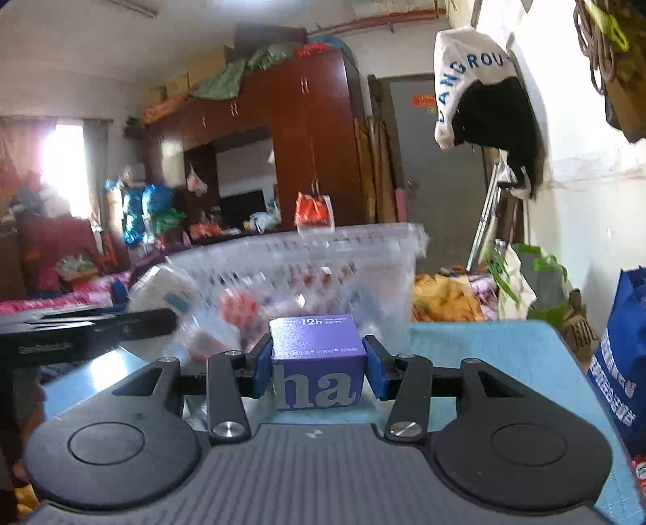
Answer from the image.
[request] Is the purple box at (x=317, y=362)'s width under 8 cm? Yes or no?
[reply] Yes
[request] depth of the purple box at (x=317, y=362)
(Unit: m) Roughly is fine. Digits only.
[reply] 0.12
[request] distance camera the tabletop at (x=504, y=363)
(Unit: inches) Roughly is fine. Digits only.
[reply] 10
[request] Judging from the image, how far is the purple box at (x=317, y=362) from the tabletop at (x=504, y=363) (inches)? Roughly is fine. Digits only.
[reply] 9
